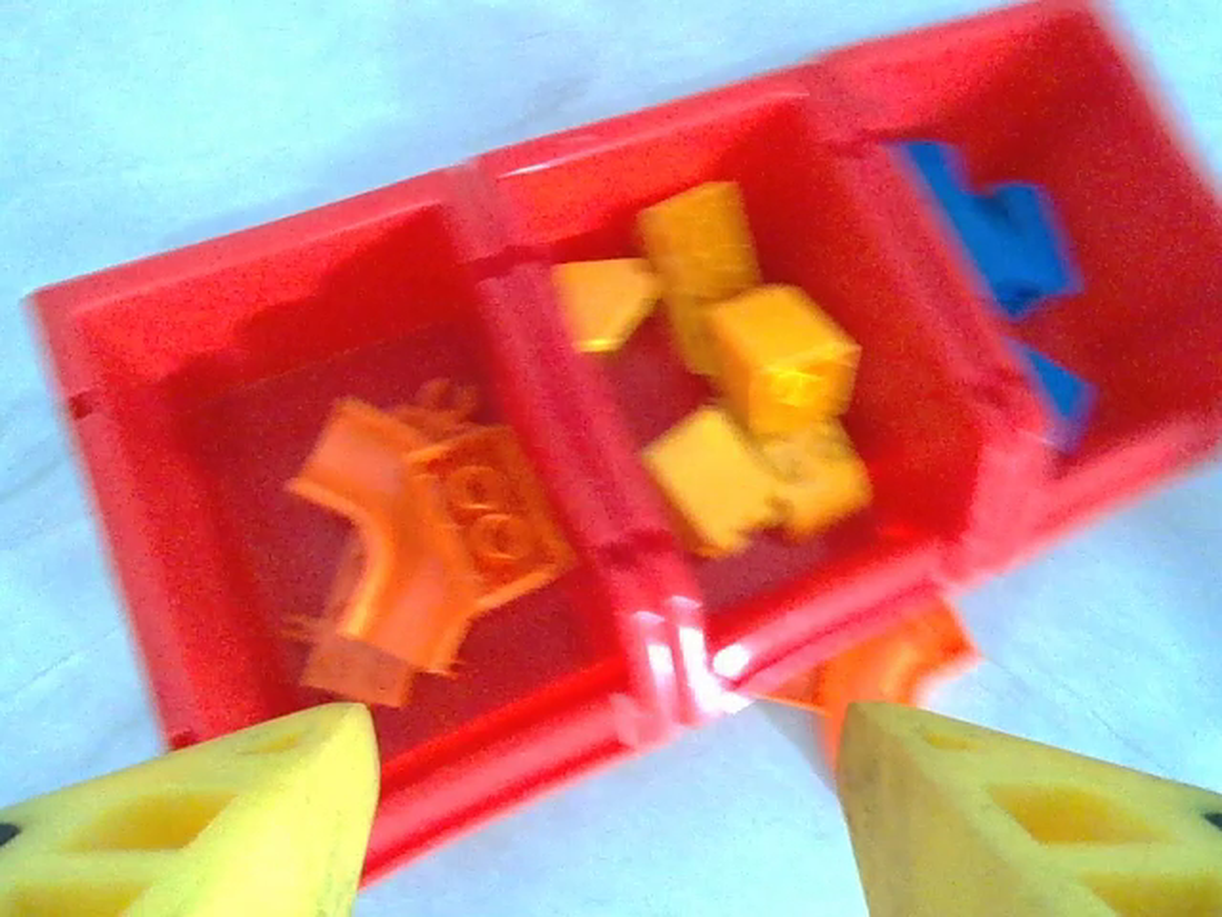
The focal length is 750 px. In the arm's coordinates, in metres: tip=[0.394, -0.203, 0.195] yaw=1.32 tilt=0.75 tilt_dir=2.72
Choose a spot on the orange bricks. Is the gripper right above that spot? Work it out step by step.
Orange bricks: pixel (430, 545)
Where the gripper would land: (530, 705)
Error right in the picture: about -0.032 m
Error up in the picture: about 0.048 m
Picture right, in the arm's axes = (cos(yaw), sin(yaw)) = (cos(1.32), sin(1.32)) = (0.248, 0.969)
Picture up, in the arm's axes = (-sin(yaw), cos(yaw)) = (-0.969, 0.248)
Move = error right * picture right + error up * picture up = -0.032 * (0.248, 0.969) + 0.048 * (-0.969, 0.248) = (-0.054, -0.019) m
Goal = tip + move = (0.394, -0.203) + (-0.054, -0.019) = (0.340, -0.222) m
Distance to move = sqrt((-0.054)^2 + (-0.019)^2) = 0.057 m
Lined up (within 0.02 m)? 0.057 >= 0.02, so no
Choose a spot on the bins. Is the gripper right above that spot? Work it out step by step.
Bins: pixel (554, 356)
Where the gripper would land: (530, 705)
Error right in the picture: about 0.002 m
Error up in the picture: about 0.093 m
Picture right, in the arm's axes = (cos(yaw), sin(yaw)) = (cos(1.32), sin(1.32)) = (0.248, 0.969)
Picture up, in the arm's axes = (-sin(yaw), cos(yaw)) = (-0.969, 0.248)
Move = error right * picture right + error up * picture up = 0.002 * (0.248, 0.969) + 0.093 * (-0.969, 0.248) = (-0.090, 0.025) m
Goal = tip + move = (0.394, -0.203) + (-0.090, 0.025) = (0.304, -0.178) m
Distance to move = sqrt((-0.090)^2 + 0.025^2) = 0.093 m
Lined up (within 0.02 m)? 0.093 >= 0.02, so no
